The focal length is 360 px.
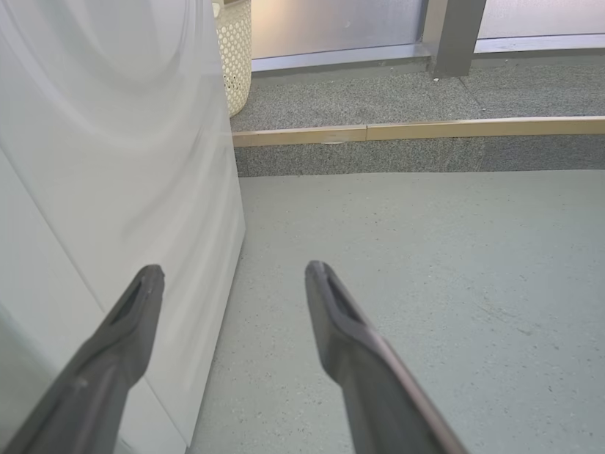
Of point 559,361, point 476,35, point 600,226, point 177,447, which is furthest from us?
point 476,35

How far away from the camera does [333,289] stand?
0.097m

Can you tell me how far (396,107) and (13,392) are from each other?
872 mm

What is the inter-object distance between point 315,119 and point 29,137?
2.432 ft

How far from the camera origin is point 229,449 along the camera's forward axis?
0.437 m

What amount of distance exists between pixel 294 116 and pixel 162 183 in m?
0.598

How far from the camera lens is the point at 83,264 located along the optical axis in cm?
21.1

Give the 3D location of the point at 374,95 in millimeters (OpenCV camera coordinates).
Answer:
(174, -325, 933)

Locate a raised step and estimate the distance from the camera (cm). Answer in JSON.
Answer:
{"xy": [463, 133], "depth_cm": 82.5}

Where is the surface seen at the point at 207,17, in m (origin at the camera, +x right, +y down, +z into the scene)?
(-0.117, -0.263, 0.433)

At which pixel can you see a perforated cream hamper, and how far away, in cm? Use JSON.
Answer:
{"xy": [232, 41], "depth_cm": 73.2}

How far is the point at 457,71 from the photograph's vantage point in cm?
96.8

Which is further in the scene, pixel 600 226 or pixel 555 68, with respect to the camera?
pixel 555 68

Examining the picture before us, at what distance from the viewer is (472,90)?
2.998ft

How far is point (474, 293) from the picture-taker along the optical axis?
63.0cm

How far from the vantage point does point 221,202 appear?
0.535m

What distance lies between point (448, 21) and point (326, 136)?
1.291 ft

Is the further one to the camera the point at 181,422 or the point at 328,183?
the point at 328,183

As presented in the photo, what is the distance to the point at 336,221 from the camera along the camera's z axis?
768 mm
